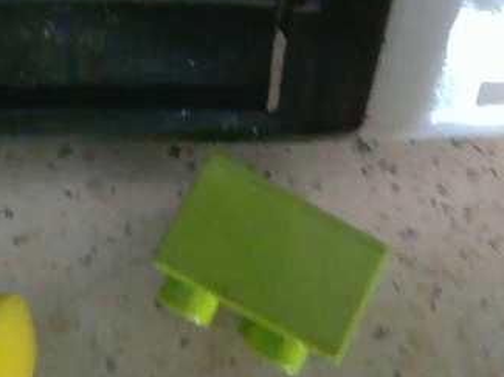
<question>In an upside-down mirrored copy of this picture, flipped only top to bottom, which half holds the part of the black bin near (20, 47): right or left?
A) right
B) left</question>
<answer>B)</answer>
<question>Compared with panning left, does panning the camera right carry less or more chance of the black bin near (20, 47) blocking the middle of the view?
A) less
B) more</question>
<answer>A)</answer>
